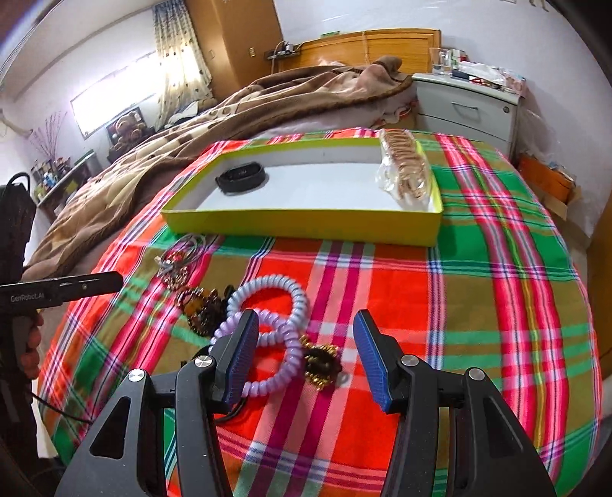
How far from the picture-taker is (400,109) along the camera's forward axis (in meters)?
0.72

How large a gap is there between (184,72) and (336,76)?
1946 mm

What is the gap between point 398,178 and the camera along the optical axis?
0.593ft

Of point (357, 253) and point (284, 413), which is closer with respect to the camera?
point (284, 413)

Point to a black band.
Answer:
(242, 177)

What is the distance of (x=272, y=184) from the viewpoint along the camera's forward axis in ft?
0.88

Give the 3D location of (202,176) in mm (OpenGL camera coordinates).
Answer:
(-139, 110, -289)

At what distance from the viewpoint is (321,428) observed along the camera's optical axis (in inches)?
3.85

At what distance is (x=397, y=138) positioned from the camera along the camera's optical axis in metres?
0.20

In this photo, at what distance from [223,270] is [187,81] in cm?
271.1

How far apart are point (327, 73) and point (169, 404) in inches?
50.75

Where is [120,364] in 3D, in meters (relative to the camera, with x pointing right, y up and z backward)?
(-0.155, -0.091, -0.137)

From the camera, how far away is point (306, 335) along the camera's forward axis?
0.14 metres

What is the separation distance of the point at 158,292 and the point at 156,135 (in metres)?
1.57

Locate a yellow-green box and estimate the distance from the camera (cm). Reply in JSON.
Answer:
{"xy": [306, 226], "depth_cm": 18.2}

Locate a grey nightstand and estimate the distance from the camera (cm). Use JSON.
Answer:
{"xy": [467, 111], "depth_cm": 53.3}

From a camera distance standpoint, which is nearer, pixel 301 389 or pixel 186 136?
pixel 301 389

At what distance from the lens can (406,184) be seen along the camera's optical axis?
18.0 cm

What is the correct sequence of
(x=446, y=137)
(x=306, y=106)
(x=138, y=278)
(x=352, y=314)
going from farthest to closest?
(x=306, y=106)
(x=446, y=137)
(x=138, y=278)
(x=352, y=314)

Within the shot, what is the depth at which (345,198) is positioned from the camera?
0.22 m
